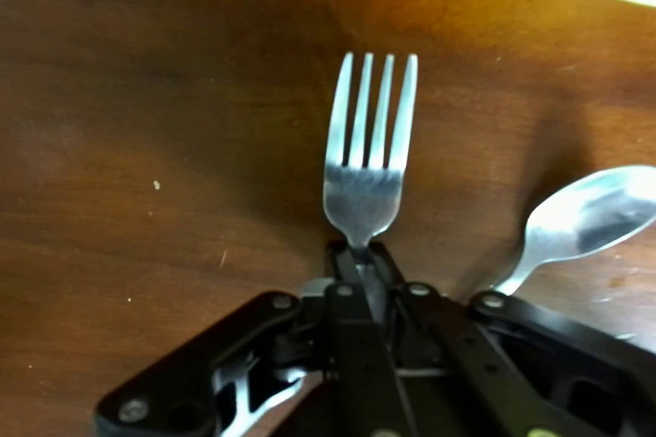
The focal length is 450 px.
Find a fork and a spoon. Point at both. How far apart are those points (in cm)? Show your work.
Fork: at (364, 195), depth ≈ 16.4 cm
Spoon: at (594, 214), depth ≈ 16.6 cm
Difference across the image ≈ 8.6 cm
Depth difference = 16.6 - 16.4 = 0.2 cm
Distance = √(difference across the image² + depth difference²) = √(8.6² + 0.2²) = 8.6 cm
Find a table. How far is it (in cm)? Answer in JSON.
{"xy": [66, 152], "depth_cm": 17.4}
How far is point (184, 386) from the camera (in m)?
0.090
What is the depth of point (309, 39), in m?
0.154
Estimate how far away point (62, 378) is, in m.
0.215
